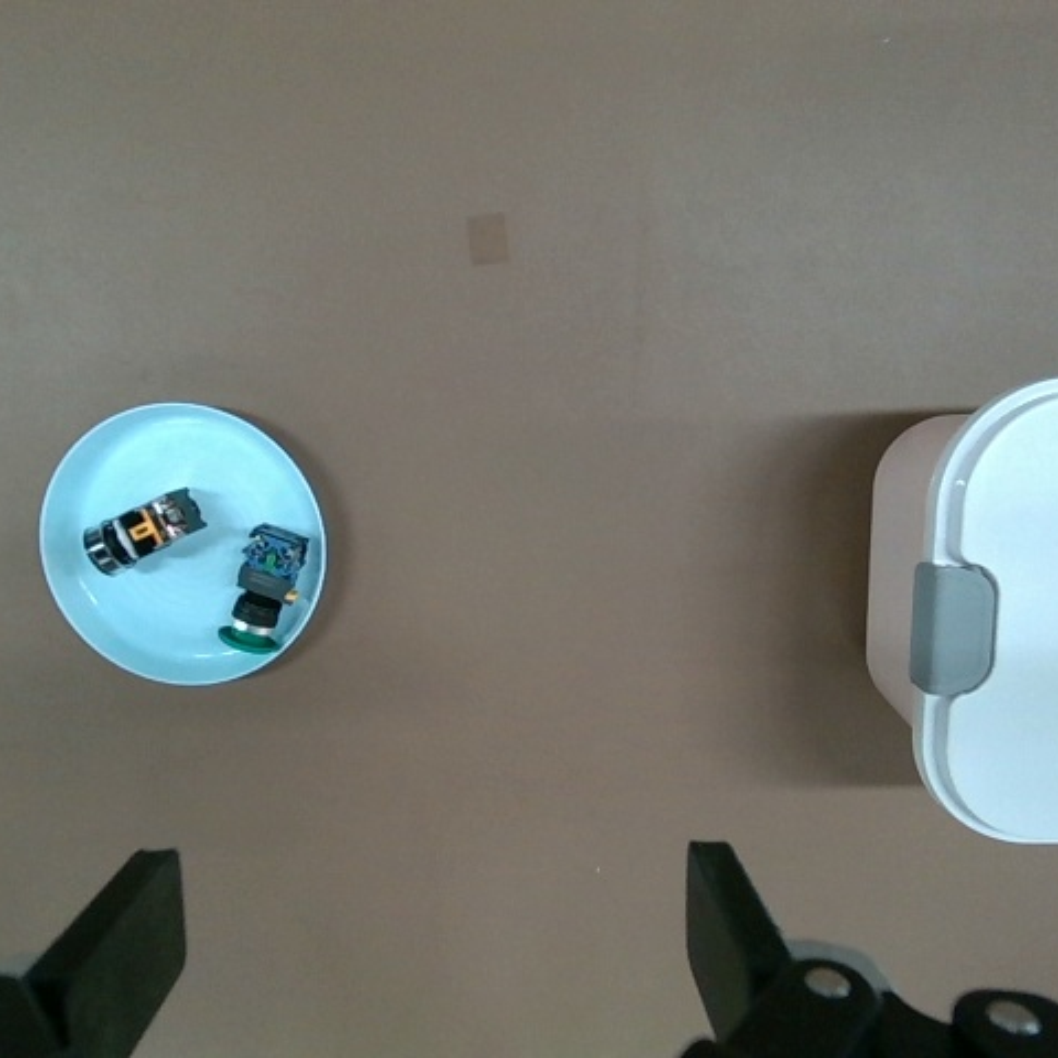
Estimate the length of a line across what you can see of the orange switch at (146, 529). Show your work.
Actual span ~ 7.2 cm
Edge pixels: (89, 557), (197, 506)
Span in pixels = sqrt((197 - 89)**2 + (557 - 506)**2) = 119 px
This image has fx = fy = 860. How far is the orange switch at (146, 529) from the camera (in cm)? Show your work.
Depth = focal length * actual span / span in pixels = 860 * 7.2 / 119 = 52.0 cm
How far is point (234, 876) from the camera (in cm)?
60.5
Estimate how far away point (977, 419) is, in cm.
39.7
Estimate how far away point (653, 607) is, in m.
0.568
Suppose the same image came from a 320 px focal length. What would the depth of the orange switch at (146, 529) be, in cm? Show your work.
Depth = focal length * actual span / span in pixels = 320 * 7.2 / 119 = 19.4 cm
